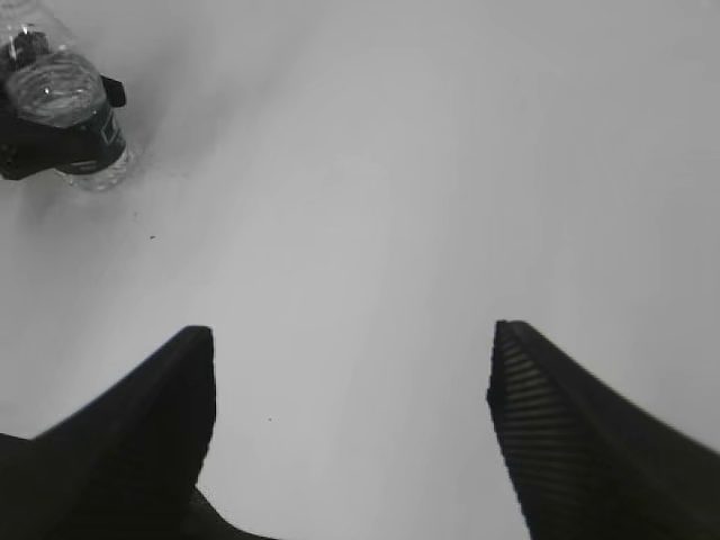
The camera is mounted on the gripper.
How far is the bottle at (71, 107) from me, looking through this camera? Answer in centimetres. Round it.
Depth: 39 cm.
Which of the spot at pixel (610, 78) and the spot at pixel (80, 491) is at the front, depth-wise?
Should be the spot at pixel (80, 491).
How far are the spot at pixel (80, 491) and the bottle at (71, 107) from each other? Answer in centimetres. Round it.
About 39 cm.
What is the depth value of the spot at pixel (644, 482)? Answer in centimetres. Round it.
Roughly 7 cm from the viewpoint.
